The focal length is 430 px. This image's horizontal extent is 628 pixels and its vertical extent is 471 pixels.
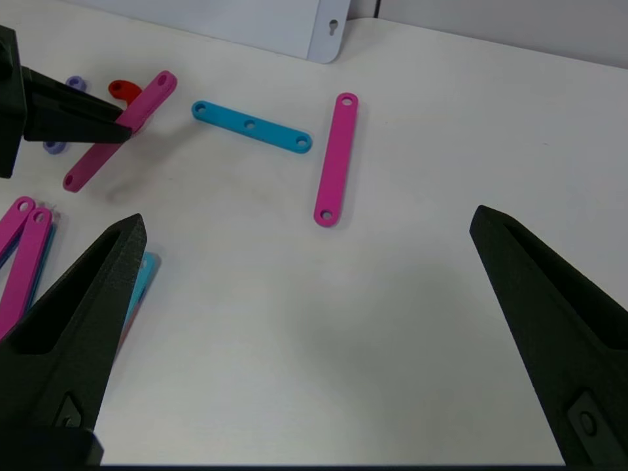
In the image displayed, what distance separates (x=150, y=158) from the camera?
1.221 ft

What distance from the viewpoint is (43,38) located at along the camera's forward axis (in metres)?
0.429

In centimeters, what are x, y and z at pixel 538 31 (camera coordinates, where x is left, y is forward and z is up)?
(-20.4, 41.0, 18.7)

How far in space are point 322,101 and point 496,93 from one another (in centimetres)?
15.8

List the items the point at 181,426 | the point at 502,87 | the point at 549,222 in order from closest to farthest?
1. the point at 181,426
2. the point at 549,222
3. the point at 502,87

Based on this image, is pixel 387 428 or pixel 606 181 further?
pixel 606 181

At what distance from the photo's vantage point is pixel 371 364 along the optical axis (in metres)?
0.306

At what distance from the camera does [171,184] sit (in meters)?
0.362

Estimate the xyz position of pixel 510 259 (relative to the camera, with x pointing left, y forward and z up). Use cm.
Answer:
(-4.8, 11.0, -0.6)

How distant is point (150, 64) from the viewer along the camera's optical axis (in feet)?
1.362

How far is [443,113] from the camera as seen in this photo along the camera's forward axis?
1.289 ft

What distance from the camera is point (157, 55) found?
0.420 m

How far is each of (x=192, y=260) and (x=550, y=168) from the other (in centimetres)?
30.6

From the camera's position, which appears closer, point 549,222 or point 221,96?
point 549,222

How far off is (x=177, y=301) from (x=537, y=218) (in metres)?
0.291

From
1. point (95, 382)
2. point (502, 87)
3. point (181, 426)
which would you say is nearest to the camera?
point (95, 382)

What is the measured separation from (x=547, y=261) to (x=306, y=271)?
238 millimetres

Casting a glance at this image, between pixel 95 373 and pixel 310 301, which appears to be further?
pixel 310 301

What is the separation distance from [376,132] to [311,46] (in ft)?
0.362

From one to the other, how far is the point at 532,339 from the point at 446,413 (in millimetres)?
219

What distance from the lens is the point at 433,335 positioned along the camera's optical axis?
31.5 centimetres

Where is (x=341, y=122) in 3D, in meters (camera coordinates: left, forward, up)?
(-0.023, 0.373, 0.098)

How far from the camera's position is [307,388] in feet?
0.979
